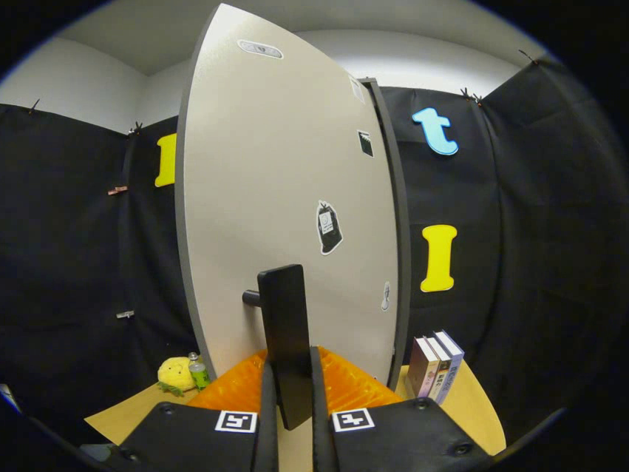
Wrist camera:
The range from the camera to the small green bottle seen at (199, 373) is 0.555 m.
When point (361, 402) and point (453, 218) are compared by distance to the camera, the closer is point (361, 402).
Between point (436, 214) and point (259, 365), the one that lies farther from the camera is point (436, 214).
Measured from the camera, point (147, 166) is 0.887 m away.
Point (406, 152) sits 0.866 m from the camera.
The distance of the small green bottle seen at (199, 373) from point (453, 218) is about 1.102 m.
